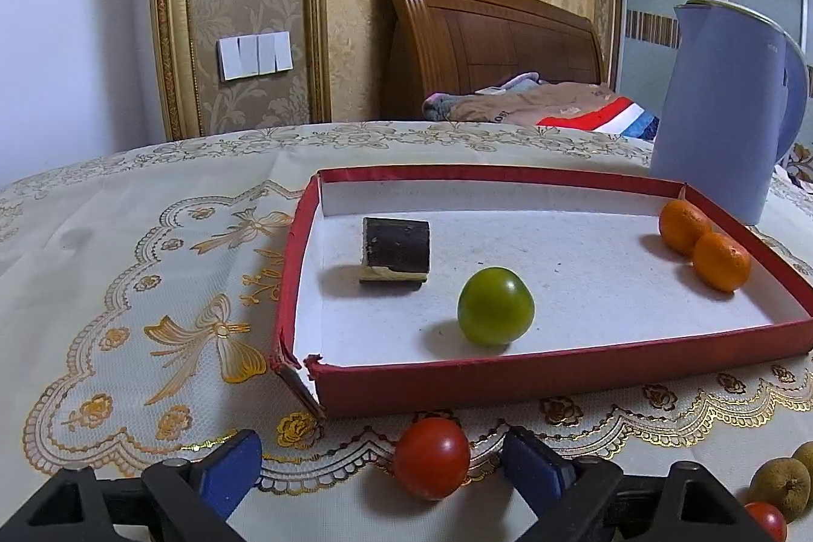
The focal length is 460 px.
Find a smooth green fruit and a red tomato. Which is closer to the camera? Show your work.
Smooth green fruit: pixel (496, 305), depth ~ 18.9 cm
Red tomato: pixel (432, 455), depth ~ 13.8 cm
Compare the depths: 13.8 < 18.9
Answer: red tomato
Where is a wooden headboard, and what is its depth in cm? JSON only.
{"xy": [466, 34], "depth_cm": 117.1}
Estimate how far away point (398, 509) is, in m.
0.14
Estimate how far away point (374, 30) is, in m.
1.04
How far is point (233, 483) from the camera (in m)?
0.12
